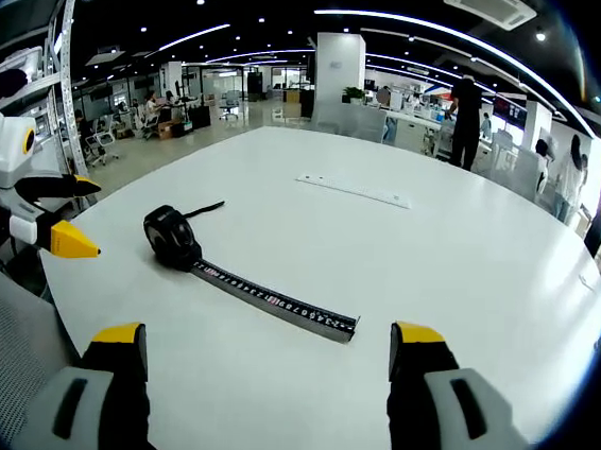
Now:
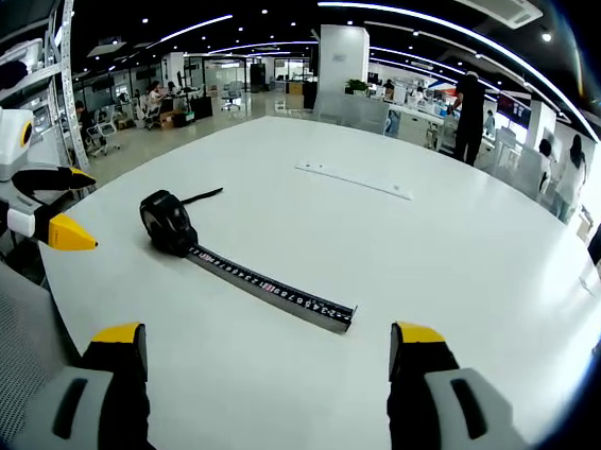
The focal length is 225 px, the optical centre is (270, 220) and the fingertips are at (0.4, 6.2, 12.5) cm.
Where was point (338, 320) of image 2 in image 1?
[341, 330]
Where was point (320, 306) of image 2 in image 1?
[324, 317]
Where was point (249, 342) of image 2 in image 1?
[254, 353]
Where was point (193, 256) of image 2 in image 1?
[198, 270]
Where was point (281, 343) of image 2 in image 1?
[286, 353]
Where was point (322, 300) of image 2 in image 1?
[326, 312]
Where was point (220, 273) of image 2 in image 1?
[225, 287]
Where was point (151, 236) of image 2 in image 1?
[155, 250]
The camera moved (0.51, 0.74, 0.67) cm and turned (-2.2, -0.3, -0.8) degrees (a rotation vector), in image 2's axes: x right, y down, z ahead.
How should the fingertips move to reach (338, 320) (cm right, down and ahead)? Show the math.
Match in image 1: (341, 330)
Lens distortion: too large to triangulate
Estimated depth: about 20.9 cm
Right of the camera: about 7.0 cm
Down from the camera: about 10.3 cm
Offset = (right, down, depth) - fingertips = (7.0, 10.3, 20.9) - (0.4, 6.2, 12.5) = (6.6, 4.1, 8.4) cm
Between the fingers? no
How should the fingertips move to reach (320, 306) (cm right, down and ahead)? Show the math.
Match in image 1: (324, 317)
Lens distortion: small
With the camera's turn undone = (324, 317) rotated by (2.2, 0.3, 0.8) degrees = (323, 308)
Shift in x = 323 - 320 = 3 px, too small to triangulate
Estimated depth: about 22.6 cm
Right of the camera: about 5.3 cm
Down from the camera: about 9.2 cm
Offset = (right, down, depth) - fingertips = (5.3, 9.2, 22.6) - (0.4, 6.2, 12.5) = (4.9, 3.0, 10.1) cm
Between the fingers? no
